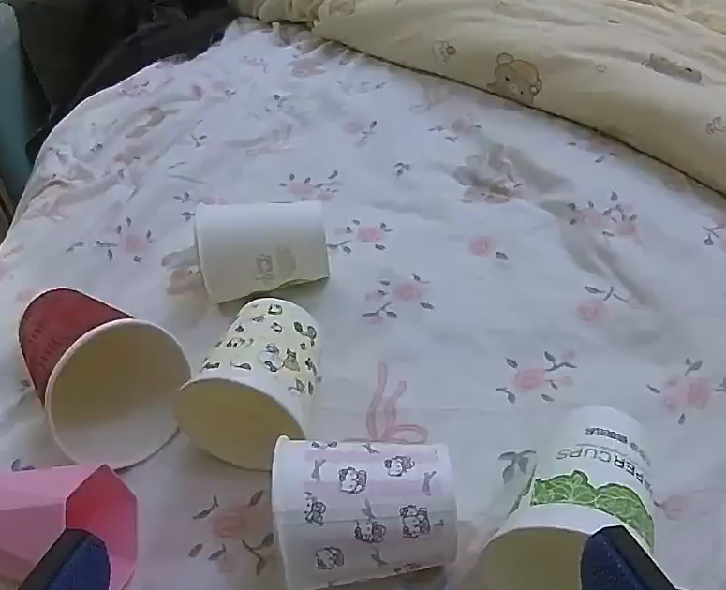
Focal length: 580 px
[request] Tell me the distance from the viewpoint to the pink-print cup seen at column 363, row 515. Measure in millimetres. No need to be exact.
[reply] That's 209 millimetres.
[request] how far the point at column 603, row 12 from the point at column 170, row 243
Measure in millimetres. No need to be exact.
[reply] It comes to 504 millimetres.
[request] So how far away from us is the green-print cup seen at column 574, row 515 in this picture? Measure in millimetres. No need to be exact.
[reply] 183 millimetres, roughly.
